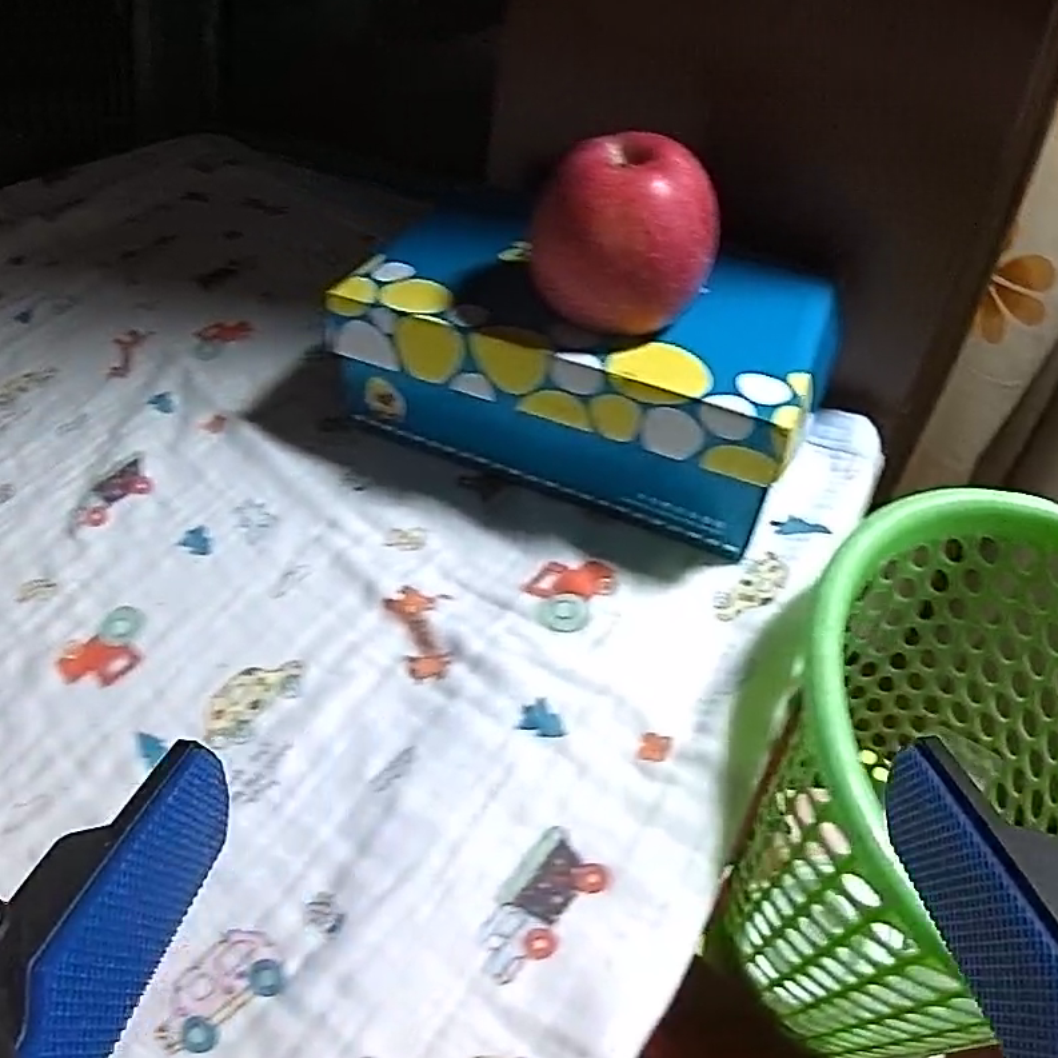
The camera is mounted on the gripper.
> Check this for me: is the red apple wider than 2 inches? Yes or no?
yes
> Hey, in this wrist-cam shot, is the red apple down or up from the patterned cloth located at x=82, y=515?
up
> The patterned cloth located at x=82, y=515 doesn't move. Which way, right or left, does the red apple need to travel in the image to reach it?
left
